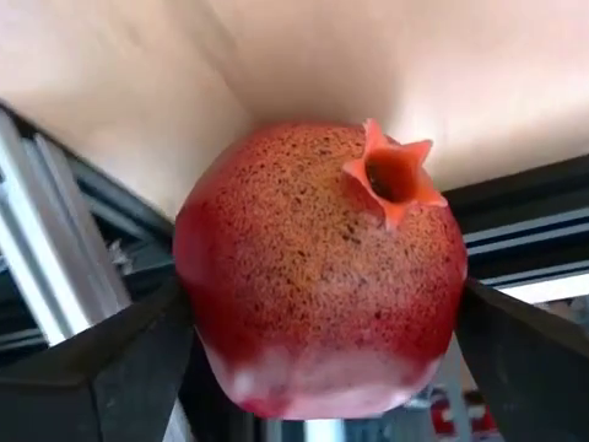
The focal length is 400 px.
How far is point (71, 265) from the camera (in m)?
0.116
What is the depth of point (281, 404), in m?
0.090
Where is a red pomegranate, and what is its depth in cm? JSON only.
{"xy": [318, 257], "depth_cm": 8.2}
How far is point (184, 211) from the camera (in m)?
0.096
